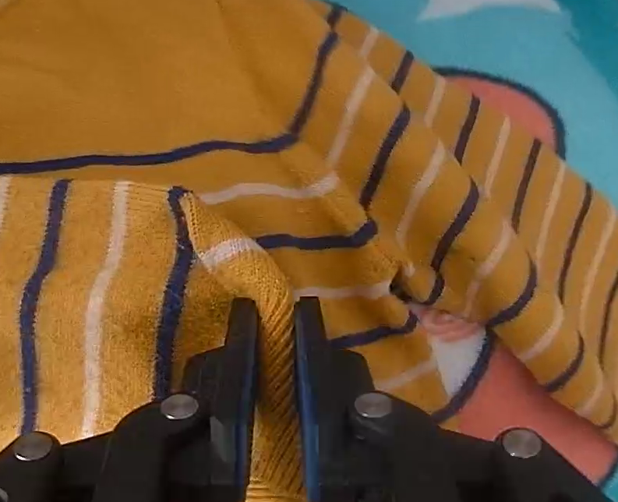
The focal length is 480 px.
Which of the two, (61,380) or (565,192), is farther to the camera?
(565,192)

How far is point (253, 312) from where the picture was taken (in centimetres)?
11.5

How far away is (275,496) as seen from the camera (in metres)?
0.106

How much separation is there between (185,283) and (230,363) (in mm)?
44

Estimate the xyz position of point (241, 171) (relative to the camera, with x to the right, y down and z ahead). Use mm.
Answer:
(-24, -29, 170)

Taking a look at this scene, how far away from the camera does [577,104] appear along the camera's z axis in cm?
28.2

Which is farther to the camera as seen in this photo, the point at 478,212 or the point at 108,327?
the point at 478,212

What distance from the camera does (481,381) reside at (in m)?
0.196

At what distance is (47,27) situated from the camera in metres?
0.170

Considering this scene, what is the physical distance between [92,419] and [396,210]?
0.438 ft

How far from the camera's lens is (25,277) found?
0.122m

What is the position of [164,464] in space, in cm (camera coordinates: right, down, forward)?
(-2.1, 3.3, 6.6)

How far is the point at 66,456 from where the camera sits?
0.068 meters

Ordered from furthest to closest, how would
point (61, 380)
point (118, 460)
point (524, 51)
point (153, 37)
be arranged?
point (524, 51) → point (153, 37) → point (61, 380) → point (118, 460)

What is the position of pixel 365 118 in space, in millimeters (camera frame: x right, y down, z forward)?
(23, -53, 188)

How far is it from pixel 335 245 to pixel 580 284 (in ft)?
0.498

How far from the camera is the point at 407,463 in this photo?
0.067 meters

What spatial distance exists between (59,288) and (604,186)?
0.982 ft

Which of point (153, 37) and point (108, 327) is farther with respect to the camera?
point (153, 37)

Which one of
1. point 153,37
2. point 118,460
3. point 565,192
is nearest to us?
point 118,460

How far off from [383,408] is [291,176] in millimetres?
112

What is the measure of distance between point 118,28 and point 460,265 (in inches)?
6.93

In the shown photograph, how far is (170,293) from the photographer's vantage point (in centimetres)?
12.9
